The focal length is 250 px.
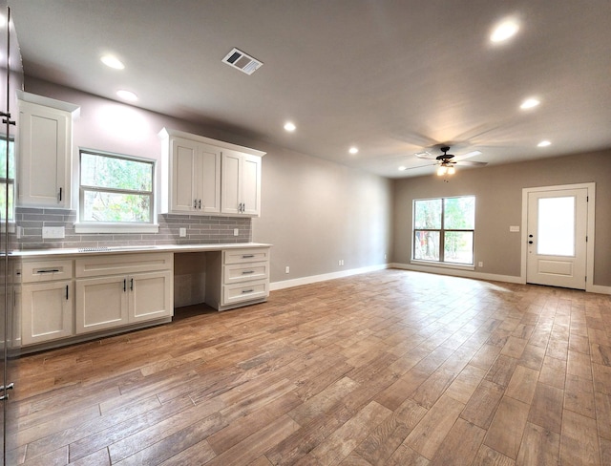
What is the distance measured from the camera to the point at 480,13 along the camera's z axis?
6.02 ft

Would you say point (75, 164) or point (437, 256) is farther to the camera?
point (437, 256)

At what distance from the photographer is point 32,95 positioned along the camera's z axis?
7.89ft

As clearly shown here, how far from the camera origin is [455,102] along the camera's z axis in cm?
312

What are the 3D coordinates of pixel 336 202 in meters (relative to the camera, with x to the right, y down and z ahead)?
(0.75, -0.72, 6.12)

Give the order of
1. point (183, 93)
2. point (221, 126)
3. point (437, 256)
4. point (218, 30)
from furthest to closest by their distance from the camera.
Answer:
1. point (437, 256)
2. point (221, 126)
3. point (183, 93)
4. point (218, 30)

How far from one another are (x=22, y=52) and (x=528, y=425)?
16.2 ft

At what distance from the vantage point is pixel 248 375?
6.74 feet

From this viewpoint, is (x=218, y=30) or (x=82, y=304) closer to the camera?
(x=218, y=30)

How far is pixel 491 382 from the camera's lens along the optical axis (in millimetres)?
1998

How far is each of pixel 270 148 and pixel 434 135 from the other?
2865mm

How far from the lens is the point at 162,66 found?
2523 millimetres

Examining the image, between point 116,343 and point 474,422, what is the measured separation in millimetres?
3124

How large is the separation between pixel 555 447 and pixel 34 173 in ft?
14.9

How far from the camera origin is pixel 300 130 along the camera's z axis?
4.13 m

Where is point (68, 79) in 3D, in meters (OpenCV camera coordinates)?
(-2.57, -1.66, 2.76)

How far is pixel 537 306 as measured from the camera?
4.04 meters

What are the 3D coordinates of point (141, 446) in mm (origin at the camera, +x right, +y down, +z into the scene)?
(-883, 1150, 1374)

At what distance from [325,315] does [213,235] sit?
2171mm

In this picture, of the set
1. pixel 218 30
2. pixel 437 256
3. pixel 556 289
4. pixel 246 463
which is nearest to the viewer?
pixel 246 463

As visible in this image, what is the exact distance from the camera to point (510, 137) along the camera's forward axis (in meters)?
4.25

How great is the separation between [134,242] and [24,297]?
1.22 m

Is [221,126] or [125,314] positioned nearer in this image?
[125,314]
